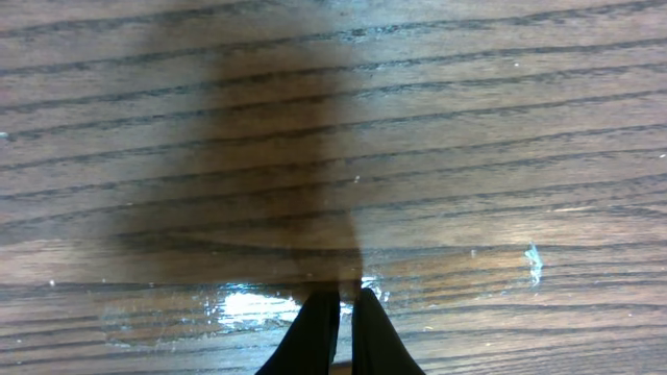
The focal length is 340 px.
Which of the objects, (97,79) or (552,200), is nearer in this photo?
(97,79)

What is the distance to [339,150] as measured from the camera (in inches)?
3.46

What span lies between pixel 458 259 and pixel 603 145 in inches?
2.12

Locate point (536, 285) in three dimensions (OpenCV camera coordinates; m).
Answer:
(0.066, 0.032, 0.110)

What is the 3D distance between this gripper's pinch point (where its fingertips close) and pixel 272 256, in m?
0.022

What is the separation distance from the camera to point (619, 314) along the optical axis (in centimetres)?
11.9

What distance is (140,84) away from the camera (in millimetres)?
77

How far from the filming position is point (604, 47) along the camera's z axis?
0.089 meters

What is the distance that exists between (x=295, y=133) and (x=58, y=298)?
0.254 ft

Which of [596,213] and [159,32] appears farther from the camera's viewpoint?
[596,213]

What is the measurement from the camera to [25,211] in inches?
3.23

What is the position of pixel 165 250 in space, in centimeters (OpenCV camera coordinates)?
(-4.5, 1.6, 9.0)

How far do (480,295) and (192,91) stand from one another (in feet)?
0.337

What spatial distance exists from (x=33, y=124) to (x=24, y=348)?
6.3 cm

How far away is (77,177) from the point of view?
8.1cm

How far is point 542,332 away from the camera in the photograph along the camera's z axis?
0.116m

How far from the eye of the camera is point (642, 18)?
88 millimetres

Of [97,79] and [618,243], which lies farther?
[618,243]

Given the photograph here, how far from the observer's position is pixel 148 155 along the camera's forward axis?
0.082m

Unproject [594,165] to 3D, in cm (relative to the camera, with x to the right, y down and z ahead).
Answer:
(7.7, -0.7, 10.0)

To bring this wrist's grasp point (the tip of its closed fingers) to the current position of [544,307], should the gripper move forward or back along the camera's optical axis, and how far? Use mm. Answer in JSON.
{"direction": "forward", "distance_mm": 18}

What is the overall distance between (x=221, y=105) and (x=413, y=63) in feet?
0.158

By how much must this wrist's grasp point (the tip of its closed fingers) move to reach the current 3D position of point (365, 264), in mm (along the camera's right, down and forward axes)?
(10, -12, 4)

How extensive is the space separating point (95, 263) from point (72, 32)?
2.20 inches

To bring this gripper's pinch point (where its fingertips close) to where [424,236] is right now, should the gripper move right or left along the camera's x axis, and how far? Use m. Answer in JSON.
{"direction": "right", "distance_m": 0.027}
